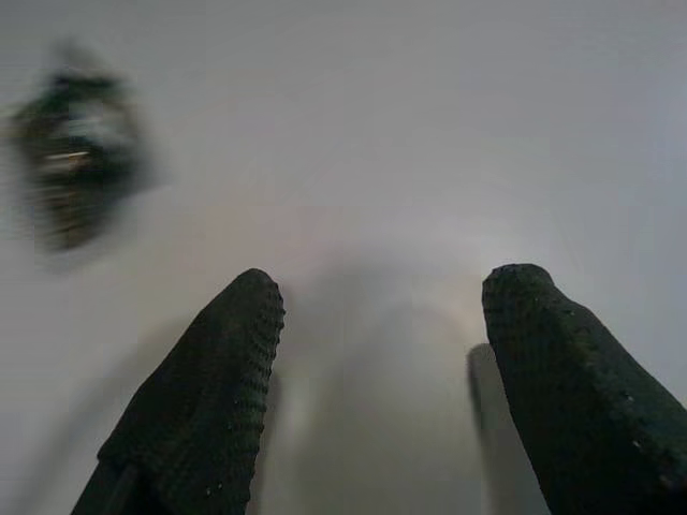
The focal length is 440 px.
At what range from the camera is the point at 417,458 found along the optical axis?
0.10m

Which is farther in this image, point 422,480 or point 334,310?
point 334,310

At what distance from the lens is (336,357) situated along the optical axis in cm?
10.8

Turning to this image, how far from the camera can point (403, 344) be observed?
108mm

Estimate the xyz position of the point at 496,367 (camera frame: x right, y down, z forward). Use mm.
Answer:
(36, 26, 103)

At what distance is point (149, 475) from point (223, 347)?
2.1cm

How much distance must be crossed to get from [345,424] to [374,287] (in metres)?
0.04

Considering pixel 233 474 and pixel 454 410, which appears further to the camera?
pixel 454 410

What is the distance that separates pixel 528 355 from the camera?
81mm

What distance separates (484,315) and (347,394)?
0.04 meters

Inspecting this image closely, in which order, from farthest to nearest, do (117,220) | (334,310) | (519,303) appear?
(117,220), (334,310), (519,303)

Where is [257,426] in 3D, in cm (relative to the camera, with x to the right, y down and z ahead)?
(-1.7, 3.3, 8.5)

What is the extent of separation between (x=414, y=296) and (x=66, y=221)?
0.370ft

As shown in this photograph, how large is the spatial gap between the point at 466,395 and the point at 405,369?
0.01 meters

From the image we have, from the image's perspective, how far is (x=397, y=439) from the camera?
98 millimetres

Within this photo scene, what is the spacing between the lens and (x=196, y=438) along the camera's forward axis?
60 mm

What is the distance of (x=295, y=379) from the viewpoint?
0.11 metres

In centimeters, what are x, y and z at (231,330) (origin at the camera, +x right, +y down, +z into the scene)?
(-1.9, 1.2, 7.5)

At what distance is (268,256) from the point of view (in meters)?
0.13

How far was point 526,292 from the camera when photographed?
3.26 inches

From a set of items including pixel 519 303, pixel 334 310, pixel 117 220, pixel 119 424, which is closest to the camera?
pixel 119 424

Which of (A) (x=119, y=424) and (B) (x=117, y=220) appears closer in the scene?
(A) (x=119, y=424)

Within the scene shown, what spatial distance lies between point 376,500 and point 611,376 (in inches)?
2.19
